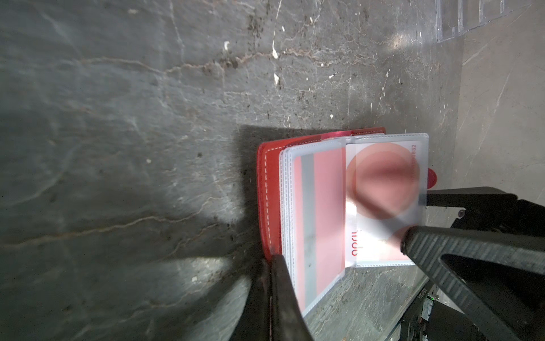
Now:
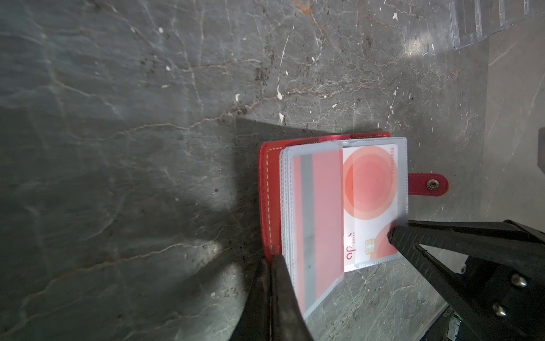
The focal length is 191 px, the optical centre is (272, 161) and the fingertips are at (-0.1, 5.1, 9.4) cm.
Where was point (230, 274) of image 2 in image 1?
[216, 255]
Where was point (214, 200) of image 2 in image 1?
[197, 167]
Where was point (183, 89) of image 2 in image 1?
[158, 20]
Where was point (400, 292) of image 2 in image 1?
[383, 276]
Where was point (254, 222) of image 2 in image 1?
[244, 196]
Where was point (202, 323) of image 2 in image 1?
[181, 313]
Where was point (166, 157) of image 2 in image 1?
[135, 105]
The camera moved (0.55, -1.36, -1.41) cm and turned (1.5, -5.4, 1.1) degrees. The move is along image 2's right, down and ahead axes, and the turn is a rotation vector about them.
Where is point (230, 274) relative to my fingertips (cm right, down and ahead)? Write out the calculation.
Same point in image 1: (216, 255)
Lens distortion: small, but non-square pixels can throw off triangulation
Estimated depth ≈ 10.2 cm
Right of the camera ≈ -2.2 cm
Down from the camera ≈ 5.6 cm
Offset = (right, down, depth) − fingertips = (-2.2, 5.6, 10.2) − (-0.1, 5.1, 9.4) = (-2.1, 0.5, 0.8) cm
If I closed now, would that point be between the fingertips? maybe
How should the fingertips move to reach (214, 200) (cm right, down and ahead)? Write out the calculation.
Same point in image 1: (197, 167)
Lens distortion: small
Without the rotation = (197, 167) rotated by (-1.5, 5.4, -1.1) degrees = (217, 173)
Parallax in y = 173 − 200 = -27 px
Pixels from centre = 173 − 161 = 12 px
Depth = (focal length × move down − pixels from centre × move ahead) ÷ parallax = (191 × (-1.36) − 12 × (-1.41)) ÷ (-27) = (-259.76 − (-16.92)) ÷ (-27) = -242.84 ÷ (-27) = 9.0 cm
Right of the camera = (x − centre x) × depth ÷ focal length = (214 − 272) × 9.0 ÷ 191 = -2.7 cm
Down from the camera = (y − centre y) × depth ÷ focal length = (200 − 161) × 9.0 ÷ 191 = 1.8 cm
Offset = (right, down, depth) − fingertips = (-2.7, 1.8, 9.0) − (-0.1, 5.1, 9.4) = (-2.6, -3.3, -0.4) cm
If I closed now, would that point be between the fingertips? no
